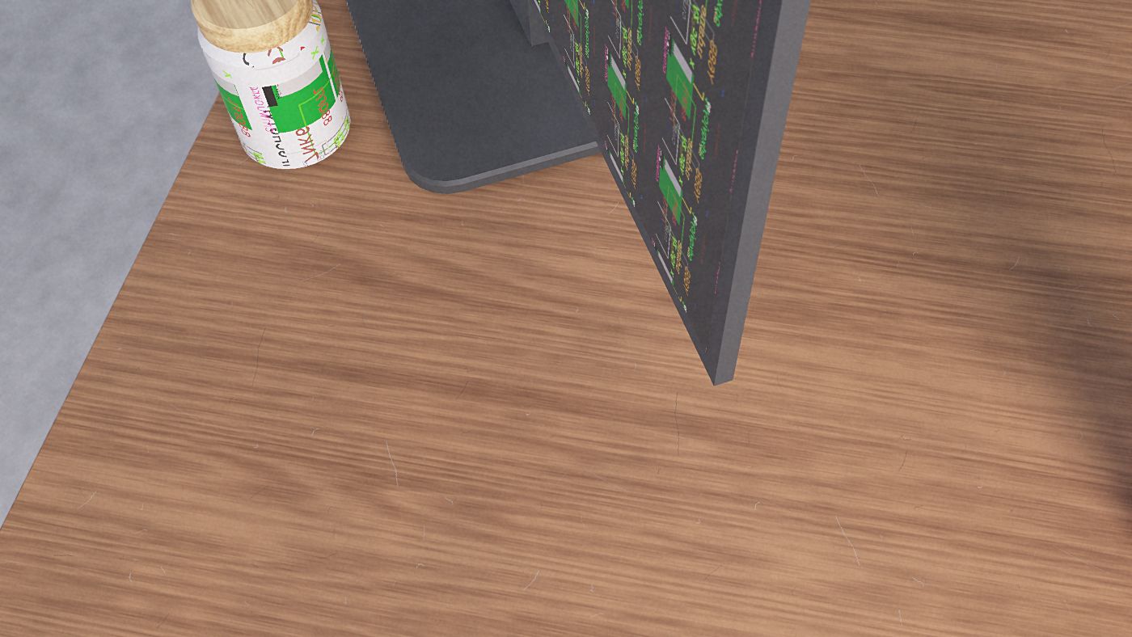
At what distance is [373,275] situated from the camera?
21.51 inches

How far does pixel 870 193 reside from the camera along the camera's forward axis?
56.6 centimetres

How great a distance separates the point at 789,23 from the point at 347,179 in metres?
0.356

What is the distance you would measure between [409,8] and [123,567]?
35.0cm

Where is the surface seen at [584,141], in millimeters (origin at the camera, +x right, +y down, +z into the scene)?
(10, -94, 578)

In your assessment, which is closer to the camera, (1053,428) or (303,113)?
(1053,428)

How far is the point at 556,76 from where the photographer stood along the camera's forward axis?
0.604 m

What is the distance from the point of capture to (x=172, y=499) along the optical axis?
0.483m

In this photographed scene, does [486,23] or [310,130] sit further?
[486,23]

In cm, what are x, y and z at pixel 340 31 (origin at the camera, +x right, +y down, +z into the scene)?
(-13.4, -17.0, 64.3)

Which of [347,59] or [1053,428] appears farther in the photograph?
[347,59]

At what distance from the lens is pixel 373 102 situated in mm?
611

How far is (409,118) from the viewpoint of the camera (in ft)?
1.936

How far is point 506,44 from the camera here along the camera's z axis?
2.032 feet

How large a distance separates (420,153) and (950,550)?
0.326m

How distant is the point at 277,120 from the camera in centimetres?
54.7

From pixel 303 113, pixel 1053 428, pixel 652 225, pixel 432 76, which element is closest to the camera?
pixel 652 225

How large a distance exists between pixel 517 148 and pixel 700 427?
18.4 centimetres

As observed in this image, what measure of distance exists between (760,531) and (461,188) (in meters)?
0.235

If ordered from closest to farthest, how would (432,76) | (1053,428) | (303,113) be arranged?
(1053,428)
(303,113)
(432,76)

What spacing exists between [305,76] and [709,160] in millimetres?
265

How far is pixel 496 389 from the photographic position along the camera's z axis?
509 millimetres

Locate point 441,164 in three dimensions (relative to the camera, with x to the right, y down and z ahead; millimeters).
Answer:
(-65, -81, 572)
